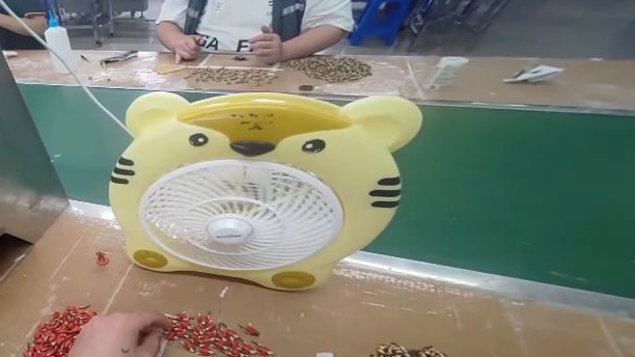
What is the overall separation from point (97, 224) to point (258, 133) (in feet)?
1.09

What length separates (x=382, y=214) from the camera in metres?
0.34

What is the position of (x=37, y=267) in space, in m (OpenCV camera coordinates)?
(-0.344, 0.150, 0.323)

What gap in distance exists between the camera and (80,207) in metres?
0.45

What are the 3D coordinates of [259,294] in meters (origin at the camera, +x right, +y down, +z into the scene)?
(-0.054, 0.185, 0.407)

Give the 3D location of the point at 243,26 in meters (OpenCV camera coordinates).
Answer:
(-0.227, -0.631, 1.181)

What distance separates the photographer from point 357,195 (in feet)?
1.04

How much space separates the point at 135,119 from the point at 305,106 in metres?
0.12

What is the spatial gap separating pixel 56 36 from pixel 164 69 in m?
0.34

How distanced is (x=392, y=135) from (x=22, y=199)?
1.289 ft

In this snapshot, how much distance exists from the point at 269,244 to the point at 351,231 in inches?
2.76

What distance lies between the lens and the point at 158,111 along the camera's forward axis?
9.67 inches

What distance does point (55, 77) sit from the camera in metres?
0.84

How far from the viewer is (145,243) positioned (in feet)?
1.10

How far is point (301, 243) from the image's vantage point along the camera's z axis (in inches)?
13.45

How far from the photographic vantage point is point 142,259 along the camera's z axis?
1.162 ft

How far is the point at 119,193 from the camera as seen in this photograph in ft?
0.93
